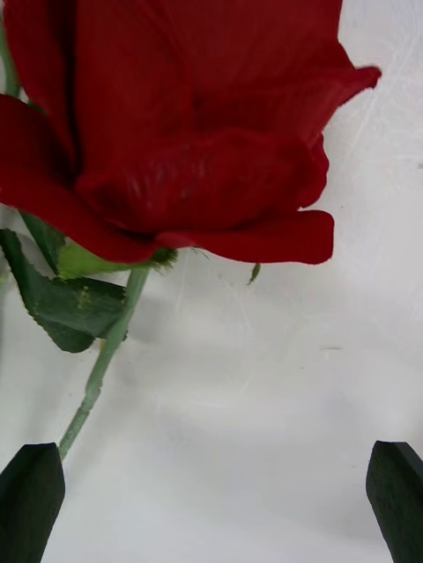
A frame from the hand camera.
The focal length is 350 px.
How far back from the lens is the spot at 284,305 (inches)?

~5.7 in

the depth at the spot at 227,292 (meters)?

~0.144 m

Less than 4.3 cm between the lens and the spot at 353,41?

no

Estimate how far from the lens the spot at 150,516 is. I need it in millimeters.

~212 mm

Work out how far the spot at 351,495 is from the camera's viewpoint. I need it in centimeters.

~19.6 cm

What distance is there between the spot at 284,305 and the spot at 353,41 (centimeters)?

~9.4 cm

